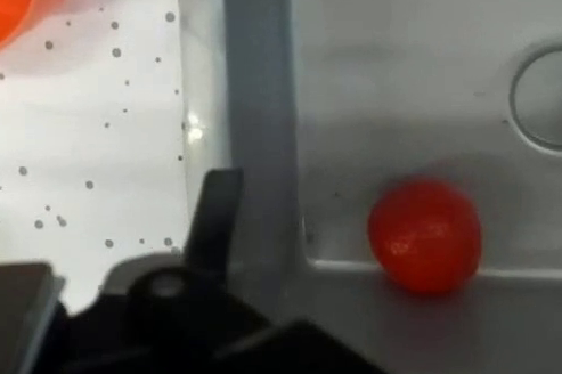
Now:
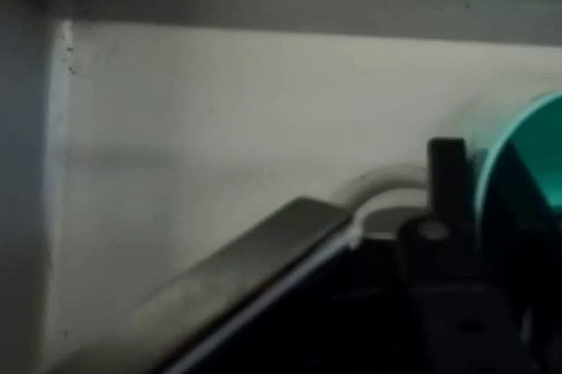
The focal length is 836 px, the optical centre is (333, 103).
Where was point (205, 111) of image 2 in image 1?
[413, 10]
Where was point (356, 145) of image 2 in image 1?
[527, 25]
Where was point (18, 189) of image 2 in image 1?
[281, 79]
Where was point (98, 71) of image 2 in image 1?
out of view
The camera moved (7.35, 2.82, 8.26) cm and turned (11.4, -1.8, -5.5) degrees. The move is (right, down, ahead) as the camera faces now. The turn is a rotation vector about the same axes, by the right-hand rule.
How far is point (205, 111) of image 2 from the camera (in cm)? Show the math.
Match in image 1: (413, 10)
Lens distortion: small
Corrected for the turn = (413, 10) rotated by (-11.4, 1.8, 5.5) degrees = (440, 186)
Disparity in x = 440 - 205 = 235 px
Pixels from centre = 440 - 333 = 107 px
Depth = (focal length * move right - pixels from centre * move ahead) / disparity = (836 * 7.35 - 107 * 8.26) / 235 = (6144.6 - 883.82) / 235 = 5260.78 / 235 = 22.4 cm
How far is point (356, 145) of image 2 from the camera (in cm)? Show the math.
Match in image 1: (527, 25)
Lens distortion: small
Corrected for the turn = (527, 25) rotated by (-11.4, 1.8, 5.5) degrees = (554, 212)
Disparity in x = 554 - 356 = 198 px
Pixels from centre = 554 - 333 = 221 px
Depth = (focal length * move right - pixels from centre * move ahead) / disparity = (836 * 7.35 - 221 * 8.26) / 198 = (6144.6 - 1825.46) / 198 = 4319.14 / 198 = 21.8 cm
